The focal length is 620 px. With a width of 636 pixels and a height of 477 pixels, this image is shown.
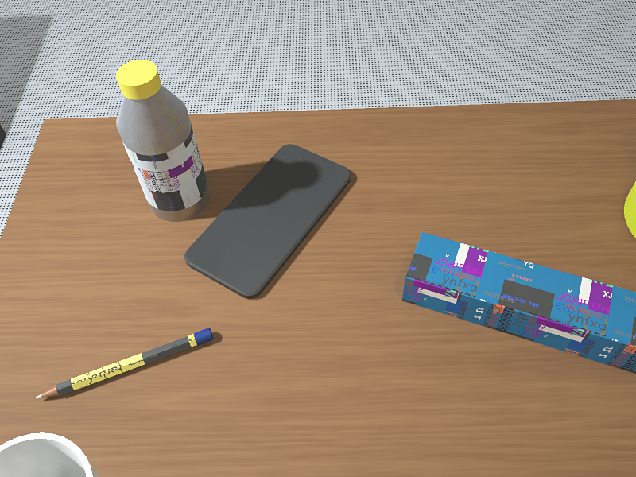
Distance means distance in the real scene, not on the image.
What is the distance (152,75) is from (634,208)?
40.0 cm

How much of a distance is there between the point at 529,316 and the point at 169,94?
1.040 ft

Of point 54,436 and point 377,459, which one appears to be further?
point 377,459

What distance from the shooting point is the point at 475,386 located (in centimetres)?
45.3

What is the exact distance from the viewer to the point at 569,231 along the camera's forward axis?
0.531 metres

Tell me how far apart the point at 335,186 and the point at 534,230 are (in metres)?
0.178

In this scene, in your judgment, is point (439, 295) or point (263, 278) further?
point (263, 278)

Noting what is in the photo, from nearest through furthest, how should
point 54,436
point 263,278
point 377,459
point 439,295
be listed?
point 54,436 < point 377,459 < point 439,295 < point 263,278

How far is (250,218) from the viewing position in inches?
21.42

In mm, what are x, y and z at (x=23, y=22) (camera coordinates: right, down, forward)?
(-1065, -781, 2241)

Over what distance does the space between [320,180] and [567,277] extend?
227 millimetres

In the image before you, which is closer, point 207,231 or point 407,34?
point 207,231

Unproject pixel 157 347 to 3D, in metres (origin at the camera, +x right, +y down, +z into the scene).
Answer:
(-0.122, 0.083, 0.472)

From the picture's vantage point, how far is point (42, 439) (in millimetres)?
332

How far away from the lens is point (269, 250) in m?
0.523

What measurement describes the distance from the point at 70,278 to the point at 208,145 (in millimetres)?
184

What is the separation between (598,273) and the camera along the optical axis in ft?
1.659

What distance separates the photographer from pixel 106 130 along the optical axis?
629mm

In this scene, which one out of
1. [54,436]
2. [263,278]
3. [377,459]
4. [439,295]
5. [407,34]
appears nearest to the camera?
[54,436]

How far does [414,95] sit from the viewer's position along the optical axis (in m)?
1.924

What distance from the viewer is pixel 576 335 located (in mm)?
444

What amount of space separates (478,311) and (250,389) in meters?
0.180

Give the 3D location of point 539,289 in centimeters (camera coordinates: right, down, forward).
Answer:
(16.4, 3.8, 45.8)
